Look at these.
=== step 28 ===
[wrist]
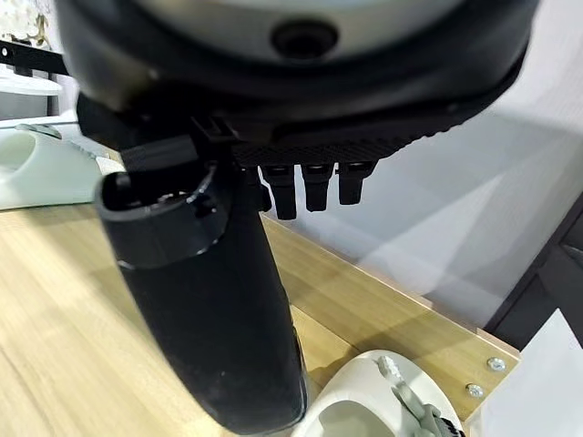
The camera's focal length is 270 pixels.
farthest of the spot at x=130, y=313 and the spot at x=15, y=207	The spot at x=15, y=207
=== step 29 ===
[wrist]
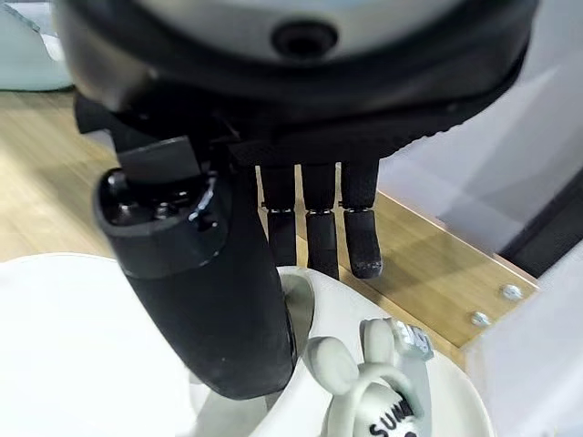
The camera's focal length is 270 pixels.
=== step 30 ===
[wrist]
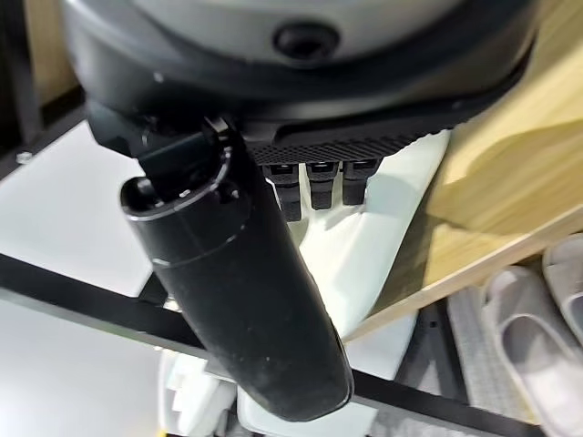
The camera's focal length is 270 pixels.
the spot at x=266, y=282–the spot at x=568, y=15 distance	26.3 cm
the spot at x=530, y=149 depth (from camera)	16.4 cm
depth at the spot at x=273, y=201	7.0 cm
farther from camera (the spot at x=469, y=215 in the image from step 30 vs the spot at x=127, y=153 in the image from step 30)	The spot at x=469, y=215 in the image from step 30
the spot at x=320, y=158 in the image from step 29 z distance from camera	8.2 cm
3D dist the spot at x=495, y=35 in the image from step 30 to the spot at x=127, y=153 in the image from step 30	7.0 cm
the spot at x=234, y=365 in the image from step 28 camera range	7.4 cm
